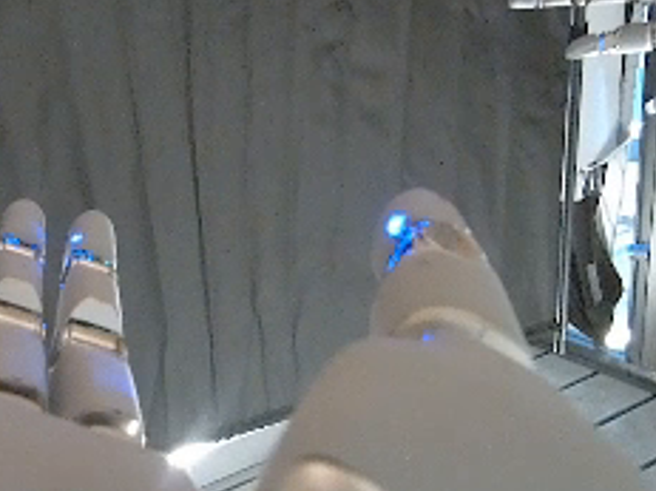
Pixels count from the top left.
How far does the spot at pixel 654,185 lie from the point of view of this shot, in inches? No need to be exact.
101 in.
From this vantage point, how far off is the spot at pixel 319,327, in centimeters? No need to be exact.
121 cm.
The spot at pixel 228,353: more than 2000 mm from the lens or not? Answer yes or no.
No.
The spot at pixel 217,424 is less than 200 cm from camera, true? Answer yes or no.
Yes.
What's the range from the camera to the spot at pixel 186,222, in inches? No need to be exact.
39 in.
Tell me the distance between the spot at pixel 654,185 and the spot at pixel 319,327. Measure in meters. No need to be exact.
1.75 m.
